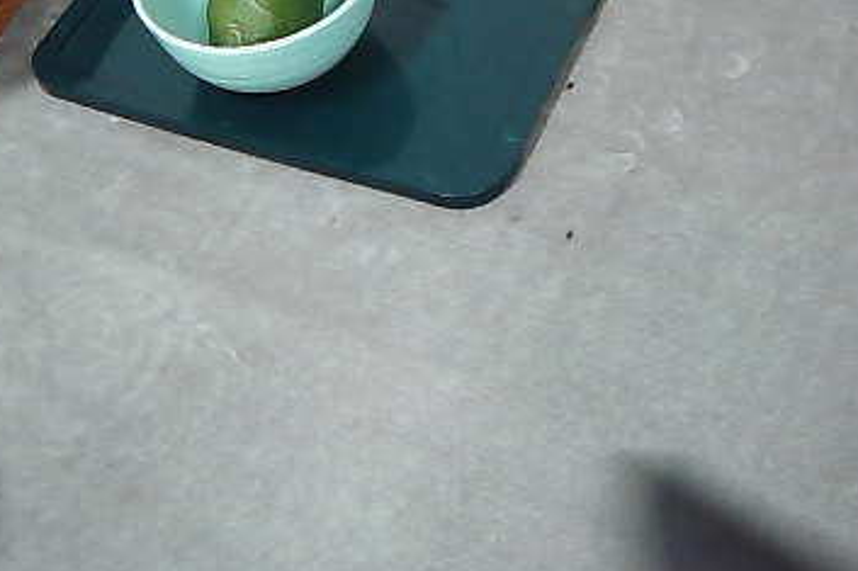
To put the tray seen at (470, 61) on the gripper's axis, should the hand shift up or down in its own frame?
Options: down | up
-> down
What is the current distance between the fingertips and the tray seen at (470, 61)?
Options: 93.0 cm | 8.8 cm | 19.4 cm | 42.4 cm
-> 42.4 cm
